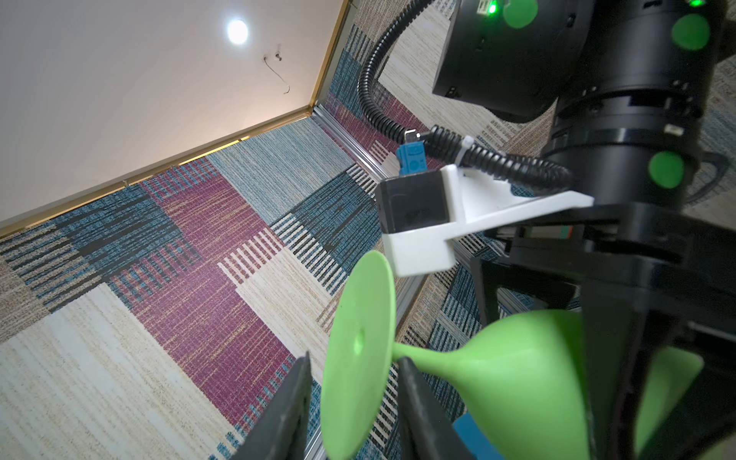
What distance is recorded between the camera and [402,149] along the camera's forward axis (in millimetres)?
130

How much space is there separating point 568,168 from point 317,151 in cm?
73.7

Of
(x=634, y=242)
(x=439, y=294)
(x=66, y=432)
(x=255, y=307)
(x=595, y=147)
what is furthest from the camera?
(x=439, y=294)

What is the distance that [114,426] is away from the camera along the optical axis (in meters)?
0.352

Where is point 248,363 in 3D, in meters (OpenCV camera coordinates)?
(-0.186, 0.234, 0.458)

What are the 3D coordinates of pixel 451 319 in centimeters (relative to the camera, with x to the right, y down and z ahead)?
(27.9, 25.7, 73.1)

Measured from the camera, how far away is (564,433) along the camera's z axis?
104mm

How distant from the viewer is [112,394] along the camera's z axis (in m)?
0.364

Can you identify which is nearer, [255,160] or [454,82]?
[454,82]

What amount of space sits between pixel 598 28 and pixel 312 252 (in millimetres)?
565

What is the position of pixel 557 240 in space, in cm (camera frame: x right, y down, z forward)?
(9.1, 0.8, 11.5)

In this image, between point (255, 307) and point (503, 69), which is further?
point (255, 307)

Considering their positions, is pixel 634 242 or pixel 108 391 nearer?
pixel 634 242

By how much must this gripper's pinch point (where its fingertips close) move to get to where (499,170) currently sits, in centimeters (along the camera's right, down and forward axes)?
(6.4, -7.2, 1.8)

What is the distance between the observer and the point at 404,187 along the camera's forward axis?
11.6cm

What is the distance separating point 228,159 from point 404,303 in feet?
1.760

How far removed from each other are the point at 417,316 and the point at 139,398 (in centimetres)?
57.1

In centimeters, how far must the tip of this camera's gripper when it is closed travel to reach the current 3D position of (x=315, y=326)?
48.3

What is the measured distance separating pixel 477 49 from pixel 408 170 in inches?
2.62

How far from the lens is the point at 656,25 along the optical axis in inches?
4.31

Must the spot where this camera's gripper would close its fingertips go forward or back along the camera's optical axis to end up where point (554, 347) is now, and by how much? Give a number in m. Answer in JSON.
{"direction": "forward", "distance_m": 0.021}

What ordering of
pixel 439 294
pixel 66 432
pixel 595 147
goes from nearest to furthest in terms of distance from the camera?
pixel 595 147
pixel 66 432
pixel 439 294

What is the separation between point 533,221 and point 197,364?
0.504 meters

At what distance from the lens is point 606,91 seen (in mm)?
114

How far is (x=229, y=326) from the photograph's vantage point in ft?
1.540

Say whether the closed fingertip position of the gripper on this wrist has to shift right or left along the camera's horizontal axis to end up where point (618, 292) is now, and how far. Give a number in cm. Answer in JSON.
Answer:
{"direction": "right", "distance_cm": 8.9}

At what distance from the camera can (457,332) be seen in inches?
28.20
